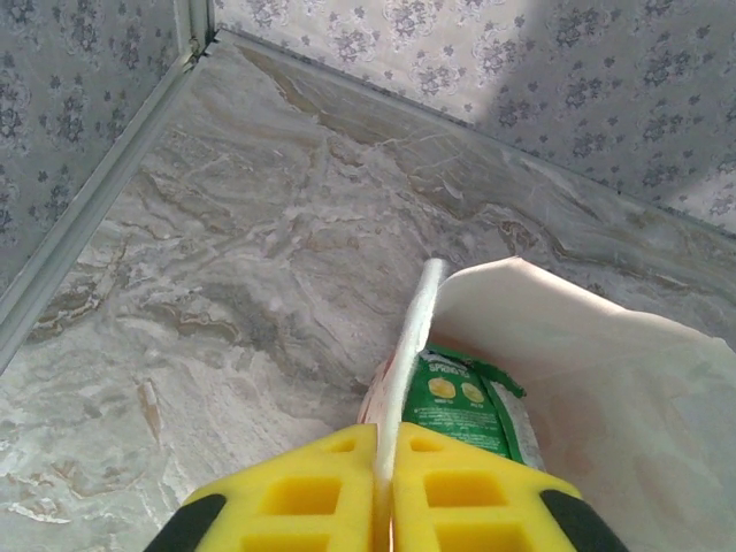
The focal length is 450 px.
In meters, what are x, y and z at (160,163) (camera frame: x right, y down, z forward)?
(-0.222, -0.118, 0.468)

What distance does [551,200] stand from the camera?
601 mm

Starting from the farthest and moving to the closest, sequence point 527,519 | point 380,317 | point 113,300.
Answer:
point 380,317 > point 113,300 > point 527,519

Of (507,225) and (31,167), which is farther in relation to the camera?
(507,225)

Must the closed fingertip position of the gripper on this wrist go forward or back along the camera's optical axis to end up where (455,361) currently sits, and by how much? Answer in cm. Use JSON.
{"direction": "forward", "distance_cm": 18.5}

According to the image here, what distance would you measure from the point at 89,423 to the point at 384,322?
0.269 metres

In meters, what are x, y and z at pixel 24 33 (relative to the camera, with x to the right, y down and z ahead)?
(-0.267, -0.186, 0.342)

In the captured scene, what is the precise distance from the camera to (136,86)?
524 millimetres

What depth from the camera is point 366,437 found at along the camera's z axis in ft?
0.265

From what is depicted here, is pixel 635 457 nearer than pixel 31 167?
Yes

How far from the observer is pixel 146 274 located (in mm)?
415

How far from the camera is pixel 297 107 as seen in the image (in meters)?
0.551

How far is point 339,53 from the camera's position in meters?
0.587

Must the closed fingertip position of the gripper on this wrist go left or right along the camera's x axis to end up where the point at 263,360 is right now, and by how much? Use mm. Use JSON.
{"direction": "left", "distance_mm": 101}

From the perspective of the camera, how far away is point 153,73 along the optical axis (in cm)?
55.2

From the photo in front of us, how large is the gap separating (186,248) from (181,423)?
16.4cm

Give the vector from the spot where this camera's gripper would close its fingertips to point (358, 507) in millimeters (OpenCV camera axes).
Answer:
(-3, -4, -33)

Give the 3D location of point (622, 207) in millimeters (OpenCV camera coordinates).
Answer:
(353, -98, 634)

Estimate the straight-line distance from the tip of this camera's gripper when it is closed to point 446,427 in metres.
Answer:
0.164

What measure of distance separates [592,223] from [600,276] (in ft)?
0.264

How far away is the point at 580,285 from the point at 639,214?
0.603ft

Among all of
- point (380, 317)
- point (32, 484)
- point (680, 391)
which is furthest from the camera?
point (380, 317)

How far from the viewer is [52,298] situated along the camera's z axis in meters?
0.385

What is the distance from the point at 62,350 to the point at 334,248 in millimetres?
259

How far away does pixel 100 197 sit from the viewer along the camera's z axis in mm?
451

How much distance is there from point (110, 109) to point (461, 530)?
56.8 cm
